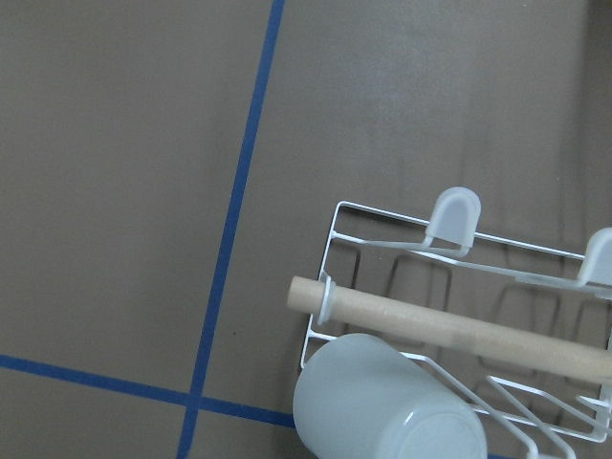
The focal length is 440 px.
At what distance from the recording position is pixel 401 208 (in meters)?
0.351

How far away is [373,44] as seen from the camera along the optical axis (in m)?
0.366

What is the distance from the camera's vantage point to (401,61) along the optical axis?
1.192 feet

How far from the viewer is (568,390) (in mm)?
335

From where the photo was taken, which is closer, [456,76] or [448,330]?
[448,330]

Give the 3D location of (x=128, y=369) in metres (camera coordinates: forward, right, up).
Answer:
(0.347, -0.140, -0.111)

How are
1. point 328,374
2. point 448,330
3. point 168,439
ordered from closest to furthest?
point 448,330 → point 328,374 → point 168,439

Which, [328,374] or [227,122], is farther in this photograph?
[227,122]

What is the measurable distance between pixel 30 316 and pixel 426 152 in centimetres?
34.4

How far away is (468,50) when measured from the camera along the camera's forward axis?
36.3 cm

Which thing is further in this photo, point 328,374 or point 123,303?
point 123,303

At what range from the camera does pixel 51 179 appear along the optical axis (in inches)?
14.32

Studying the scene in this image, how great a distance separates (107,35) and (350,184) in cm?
24.1

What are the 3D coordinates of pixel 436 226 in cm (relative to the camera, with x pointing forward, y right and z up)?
(19.6, 5.7, 0.1)

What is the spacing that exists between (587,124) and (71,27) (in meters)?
0.436

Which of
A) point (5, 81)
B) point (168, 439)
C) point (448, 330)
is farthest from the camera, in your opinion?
point (5, 81)

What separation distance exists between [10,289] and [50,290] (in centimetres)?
3.3

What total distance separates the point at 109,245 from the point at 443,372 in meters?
0.272

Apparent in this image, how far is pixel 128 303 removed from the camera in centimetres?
35.2

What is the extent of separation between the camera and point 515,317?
341mm

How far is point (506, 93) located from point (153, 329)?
13.41 inches

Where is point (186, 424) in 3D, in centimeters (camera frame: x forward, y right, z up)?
(34.1, -9.3, -15.2)

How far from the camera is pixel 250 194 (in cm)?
35.7
